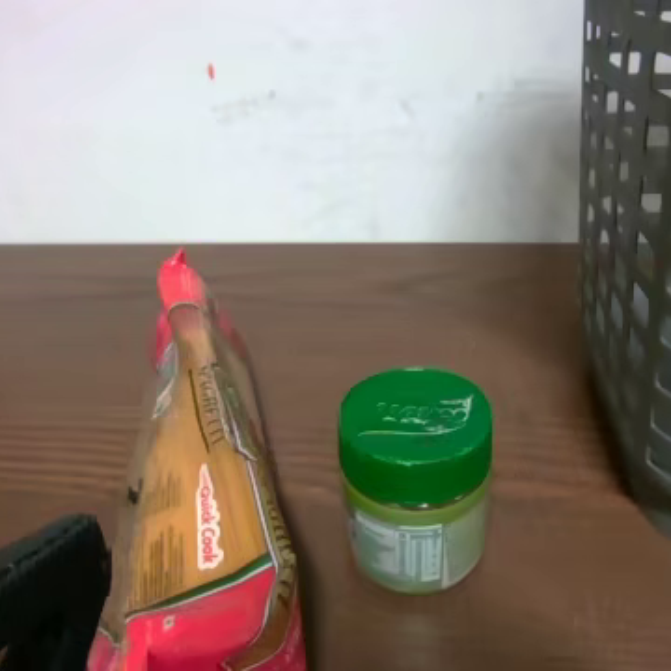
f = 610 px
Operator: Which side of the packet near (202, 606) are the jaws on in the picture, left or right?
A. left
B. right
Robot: B
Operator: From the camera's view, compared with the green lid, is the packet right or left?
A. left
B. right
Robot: A
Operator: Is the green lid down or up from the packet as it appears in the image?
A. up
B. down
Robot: A
